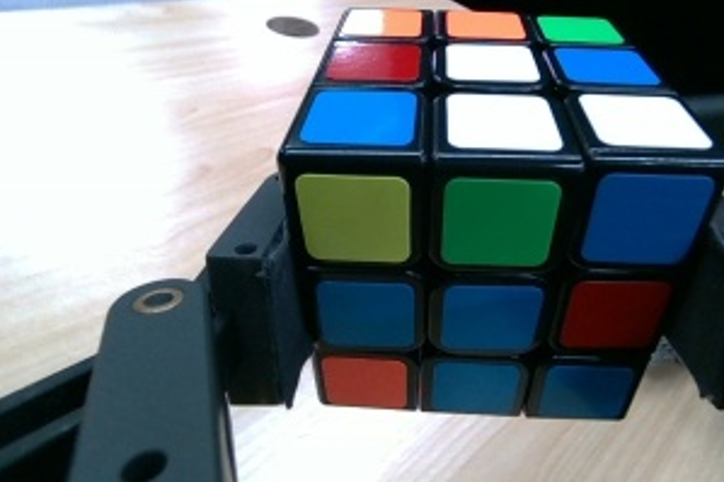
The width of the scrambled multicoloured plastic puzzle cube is 5.9 centimetres.
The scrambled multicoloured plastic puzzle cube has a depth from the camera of 7.3 centimetres.
